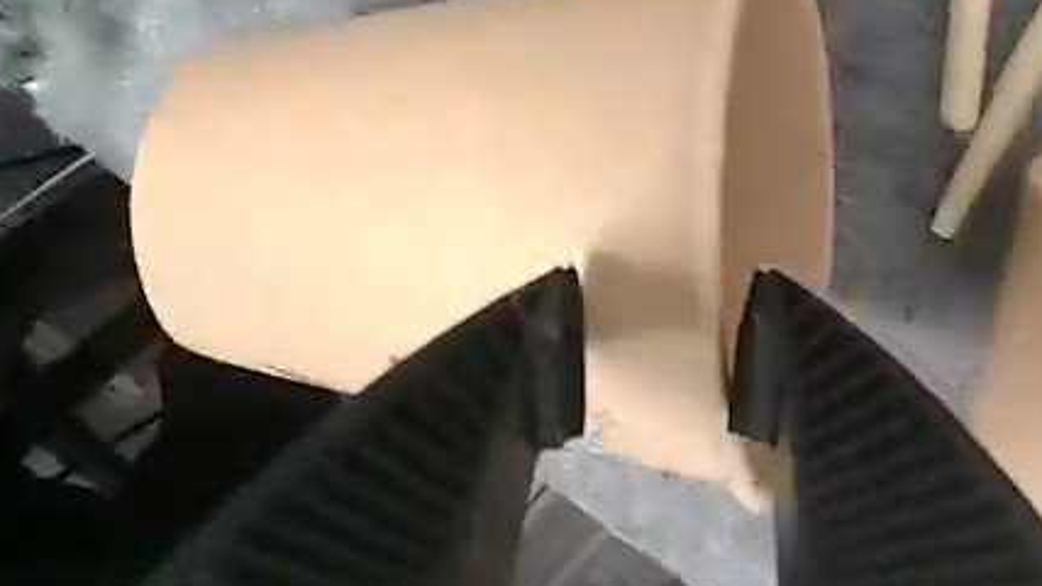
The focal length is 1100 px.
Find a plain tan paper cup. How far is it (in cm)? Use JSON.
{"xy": [345, 184], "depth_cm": 16.1}
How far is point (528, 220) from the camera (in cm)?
14.6
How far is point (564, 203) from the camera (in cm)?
14.4
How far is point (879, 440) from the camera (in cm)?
10.2
